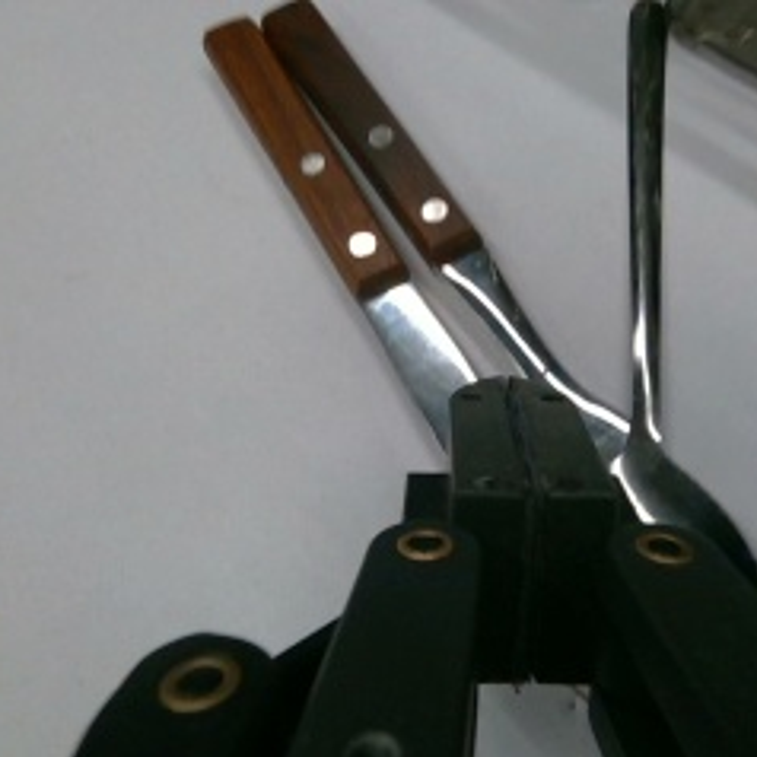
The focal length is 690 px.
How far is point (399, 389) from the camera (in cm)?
14.3
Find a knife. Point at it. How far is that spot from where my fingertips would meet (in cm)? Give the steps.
Where the fingertips would meet: at (490, 422), depth ~ 11.2 cm
Knife: at (434, 367), depth ~ 14.2 cm
Ahead = object depth - fingertip depth = 14.2 - 11.2 = 3.0 cm
Right of the fingertips ~ -0.9 cm
Down from the fingertips ~ -1.0 cm
Straight-line distance = sqrt(ahead**2 + right**2 + down**2) = sqrt(3.0**2 + (-0.9)**2 + (-1.0)**2) = 3.3 cm
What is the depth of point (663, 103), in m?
0.174
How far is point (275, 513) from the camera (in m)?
0.133
